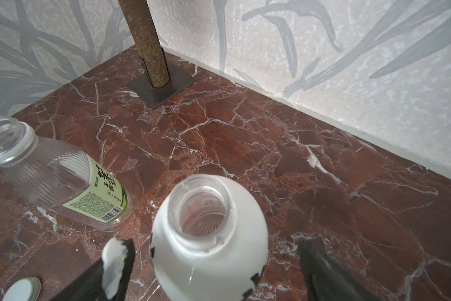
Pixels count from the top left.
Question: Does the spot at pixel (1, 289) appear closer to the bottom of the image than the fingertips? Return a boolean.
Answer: true

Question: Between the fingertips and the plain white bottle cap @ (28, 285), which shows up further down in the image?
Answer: the plain white bottle cap @ (28, 285)

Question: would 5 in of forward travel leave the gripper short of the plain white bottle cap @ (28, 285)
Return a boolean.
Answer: false

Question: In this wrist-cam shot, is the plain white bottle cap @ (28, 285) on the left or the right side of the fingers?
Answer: left

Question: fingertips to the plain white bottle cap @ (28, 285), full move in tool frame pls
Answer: left by 10.4 in, down by 7.2 in, forward by 2.8 in

